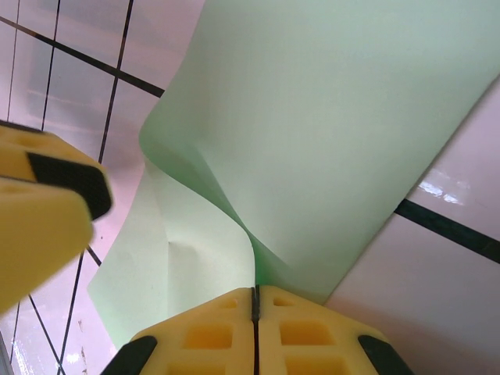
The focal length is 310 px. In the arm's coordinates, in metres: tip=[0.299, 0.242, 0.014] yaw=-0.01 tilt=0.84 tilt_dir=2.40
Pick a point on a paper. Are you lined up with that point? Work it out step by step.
Paper: pixel (337, 117)
Where the gripper would land if lowered vertically: (265, 301)
Gap right in the picture ≈ 0.027 m
Gap up in the picture ≈ 0.052 m
Picture right, in the arm's axes = (cos(yaw), sin(yaw)) = (cos(-0.01), sin(-0.01)) = (1.000, -0.010)
Picture up, in the arm's axes = (-sin(yaw), cos(yaw)) = (0.010, 1.000)
Move = gap right × picture right + gap up × picture up = 0.027 × (1.000, -0.010) + 0.052 × (0.010, 1.000) = (0.028, 0.052) m
Goal = tip + move = (0.299, 0.242) + (0.028, 0.052) = (0.327, 0.294) m
Distance to move = √(0.028² + 0.052²) = 0.059 m
Lined up (within 0.02 m)? 0.059 ≥ 0.02, so no
